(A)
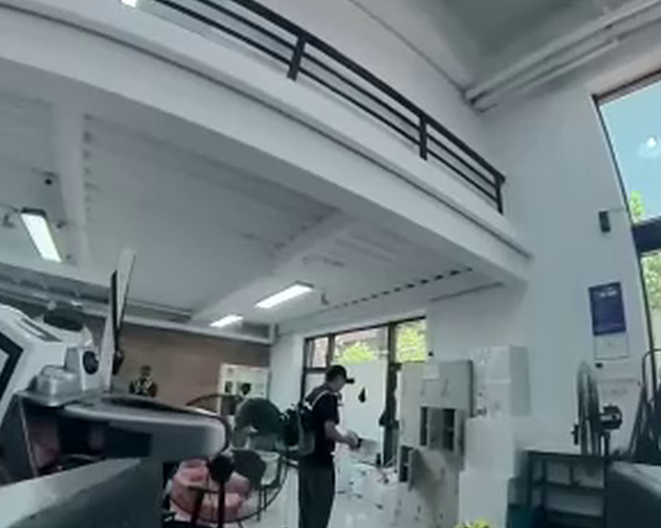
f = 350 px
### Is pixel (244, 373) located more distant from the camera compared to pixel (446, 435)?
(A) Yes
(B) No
A

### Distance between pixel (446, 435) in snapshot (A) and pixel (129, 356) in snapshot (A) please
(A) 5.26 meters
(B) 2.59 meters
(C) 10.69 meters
A

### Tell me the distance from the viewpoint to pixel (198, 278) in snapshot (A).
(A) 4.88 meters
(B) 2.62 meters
A

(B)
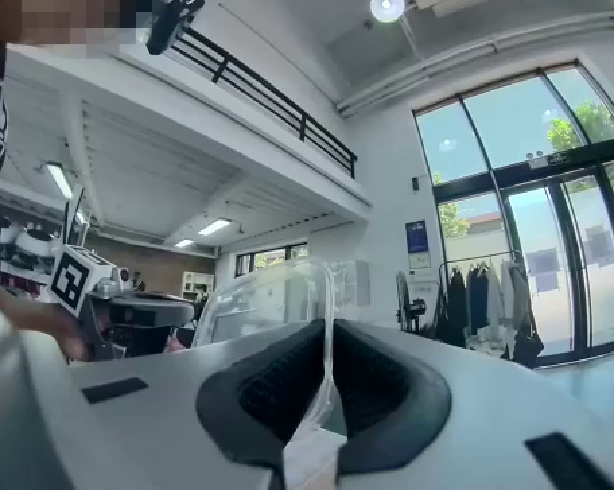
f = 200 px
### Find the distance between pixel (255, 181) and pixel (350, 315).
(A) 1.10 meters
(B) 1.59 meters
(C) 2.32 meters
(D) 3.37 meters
C

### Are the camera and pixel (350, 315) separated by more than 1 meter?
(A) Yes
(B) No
A

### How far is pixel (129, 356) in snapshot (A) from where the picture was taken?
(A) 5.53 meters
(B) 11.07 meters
A

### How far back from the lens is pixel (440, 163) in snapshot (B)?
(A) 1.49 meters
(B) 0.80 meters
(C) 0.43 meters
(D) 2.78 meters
D

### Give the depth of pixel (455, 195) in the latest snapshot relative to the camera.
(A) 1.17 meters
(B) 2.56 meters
B

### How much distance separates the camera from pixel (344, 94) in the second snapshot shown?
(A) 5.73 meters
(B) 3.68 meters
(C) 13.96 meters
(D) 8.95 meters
B

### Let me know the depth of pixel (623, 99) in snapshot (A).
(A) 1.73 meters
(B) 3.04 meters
B

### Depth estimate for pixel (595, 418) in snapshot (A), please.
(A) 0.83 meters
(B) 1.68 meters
B

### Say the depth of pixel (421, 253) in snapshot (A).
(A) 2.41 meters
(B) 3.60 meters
B

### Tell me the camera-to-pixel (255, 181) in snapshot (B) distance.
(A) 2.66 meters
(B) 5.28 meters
A

